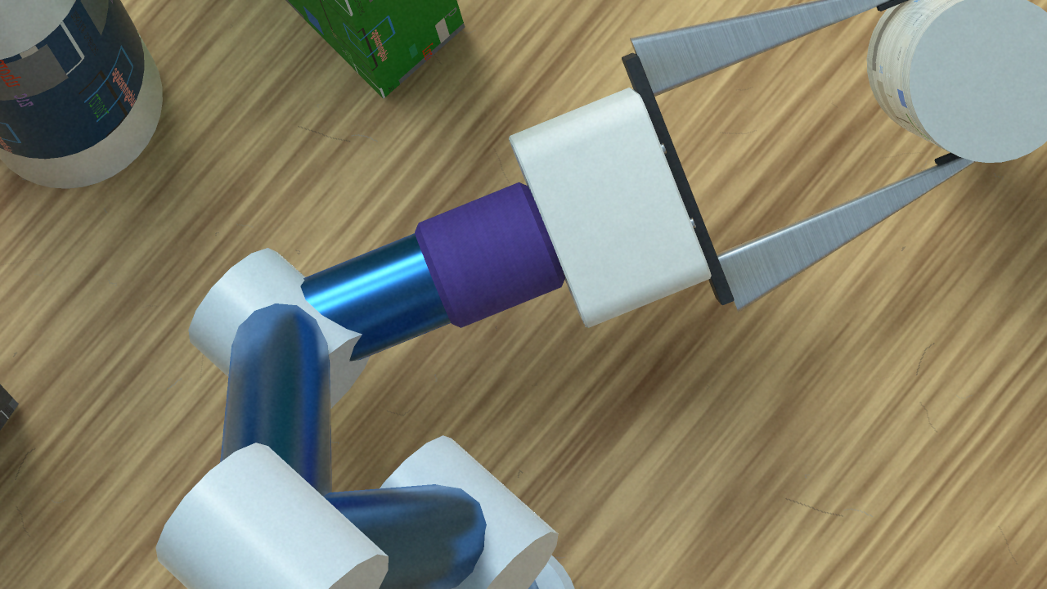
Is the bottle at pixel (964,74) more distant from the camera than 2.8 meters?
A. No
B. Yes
A.
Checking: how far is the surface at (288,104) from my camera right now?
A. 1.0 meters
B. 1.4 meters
B.
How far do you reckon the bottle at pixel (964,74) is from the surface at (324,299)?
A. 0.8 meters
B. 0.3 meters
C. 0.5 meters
B.
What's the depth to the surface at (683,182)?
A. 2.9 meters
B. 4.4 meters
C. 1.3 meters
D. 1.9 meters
C.
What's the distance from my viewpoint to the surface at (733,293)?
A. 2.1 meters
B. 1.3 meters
B.
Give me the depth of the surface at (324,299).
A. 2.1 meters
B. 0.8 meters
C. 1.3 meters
C.
